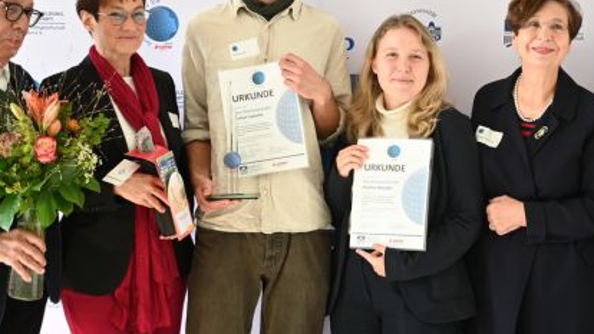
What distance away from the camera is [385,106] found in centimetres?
272

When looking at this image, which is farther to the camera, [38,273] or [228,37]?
[228,37]

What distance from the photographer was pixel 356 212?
8.52ft

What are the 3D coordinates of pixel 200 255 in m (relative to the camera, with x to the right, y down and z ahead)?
(-0.36, 0.33, 2.82)

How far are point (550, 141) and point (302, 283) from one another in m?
1.04

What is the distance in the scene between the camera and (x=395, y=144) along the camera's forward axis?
2557 mm

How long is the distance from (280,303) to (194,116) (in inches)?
31.1

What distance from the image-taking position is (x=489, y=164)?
8.68 feet

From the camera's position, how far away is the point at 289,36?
2814mm

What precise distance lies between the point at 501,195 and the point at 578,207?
0.89ft

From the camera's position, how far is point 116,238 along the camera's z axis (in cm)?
255

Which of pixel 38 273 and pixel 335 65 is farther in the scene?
pixel 335 65

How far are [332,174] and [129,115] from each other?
746mm

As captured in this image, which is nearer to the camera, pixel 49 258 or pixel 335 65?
pixel 49 258

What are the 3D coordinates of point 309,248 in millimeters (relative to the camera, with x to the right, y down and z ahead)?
(47, 304, 2772)

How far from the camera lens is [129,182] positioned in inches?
98.1

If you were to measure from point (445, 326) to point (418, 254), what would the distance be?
0.28m

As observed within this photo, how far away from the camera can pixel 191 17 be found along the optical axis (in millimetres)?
3123

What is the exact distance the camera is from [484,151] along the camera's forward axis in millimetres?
2671

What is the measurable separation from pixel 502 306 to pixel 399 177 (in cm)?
59

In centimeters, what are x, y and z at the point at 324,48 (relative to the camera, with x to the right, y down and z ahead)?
(11, -47, 287)
